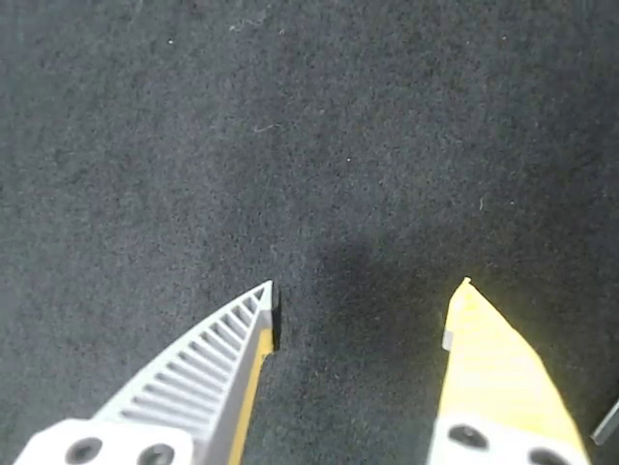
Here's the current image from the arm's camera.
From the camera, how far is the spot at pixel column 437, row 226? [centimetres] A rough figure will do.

15

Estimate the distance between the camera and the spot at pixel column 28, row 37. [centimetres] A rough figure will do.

16

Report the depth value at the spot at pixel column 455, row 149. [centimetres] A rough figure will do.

15

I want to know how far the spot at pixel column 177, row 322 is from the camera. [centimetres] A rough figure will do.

16

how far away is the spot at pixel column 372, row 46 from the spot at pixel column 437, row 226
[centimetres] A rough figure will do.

6

